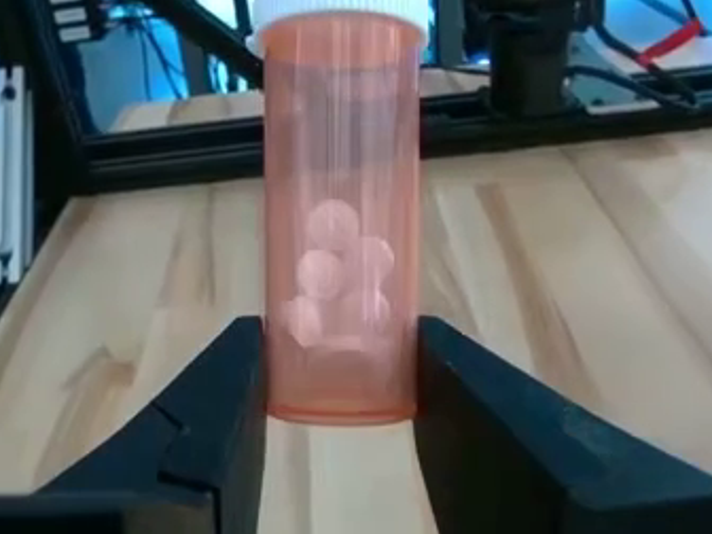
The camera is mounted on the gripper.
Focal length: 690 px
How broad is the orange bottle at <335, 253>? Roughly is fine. 2 cm
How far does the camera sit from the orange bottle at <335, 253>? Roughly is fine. 9 cm
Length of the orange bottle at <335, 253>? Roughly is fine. 6 cm
